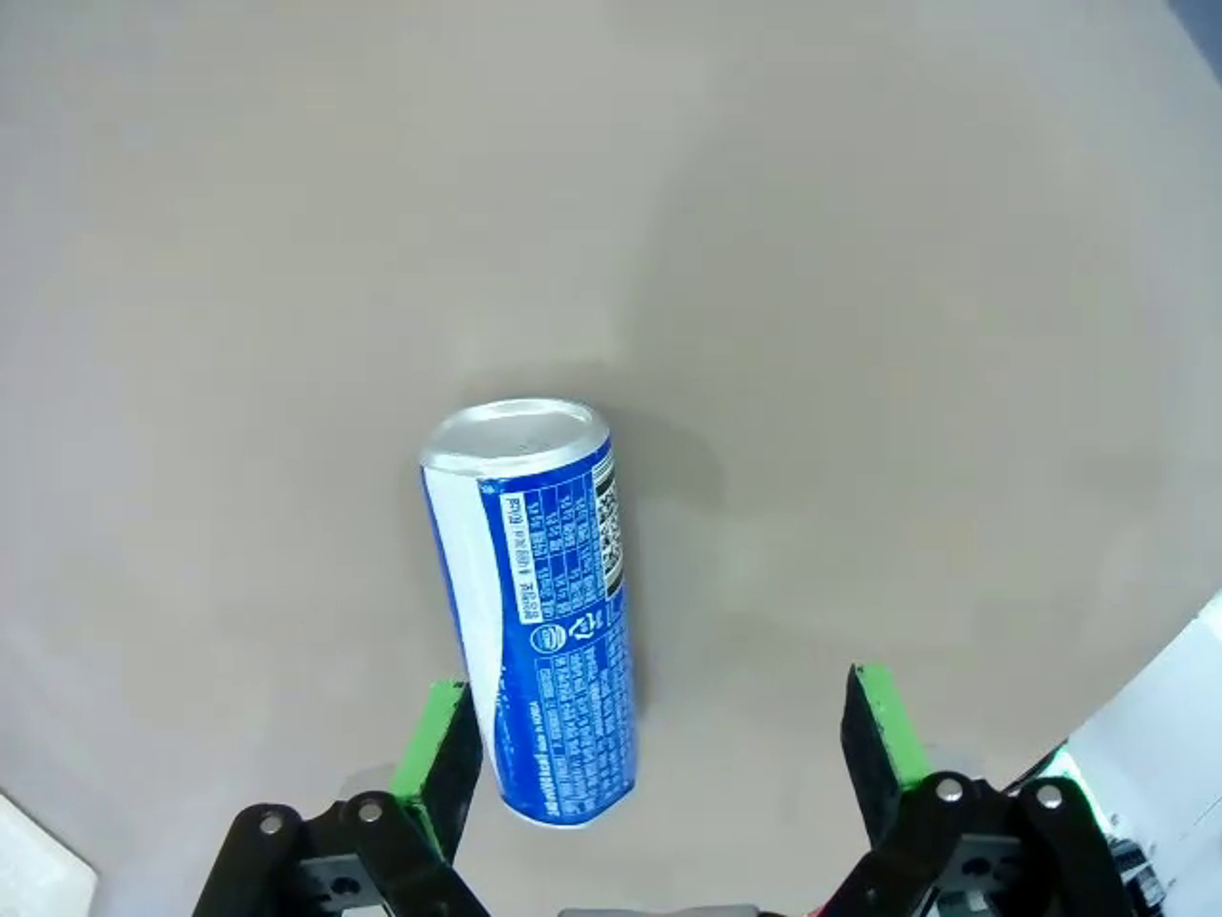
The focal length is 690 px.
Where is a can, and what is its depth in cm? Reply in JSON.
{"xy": [516, 472], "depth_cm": 15.5}
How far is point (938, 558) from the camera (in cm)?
20.0
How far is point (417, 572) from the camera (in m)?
0.211
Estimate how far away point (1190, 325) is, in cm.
16.1
